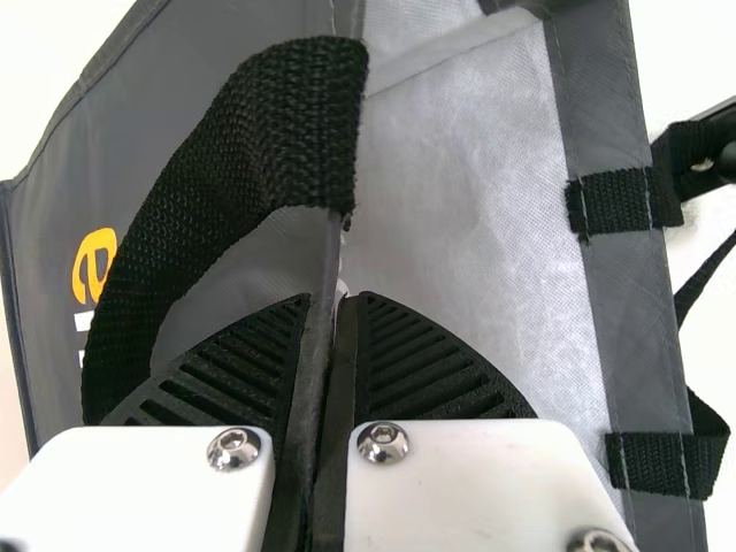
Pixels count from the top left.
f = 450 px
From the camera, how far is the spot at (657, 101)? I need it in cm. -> 25.2 cm.
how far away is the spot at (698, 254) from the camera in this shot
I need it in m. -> 0.254 m.
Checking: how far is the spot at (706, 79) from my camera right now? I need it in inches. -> 9.4 in.
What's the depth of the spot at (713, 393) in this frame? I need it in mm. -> 266 mm.
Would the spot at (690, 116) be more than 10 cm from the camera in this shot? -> Yes.
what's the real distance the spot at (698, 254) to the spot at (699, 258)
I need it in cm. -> 0.2 cm.
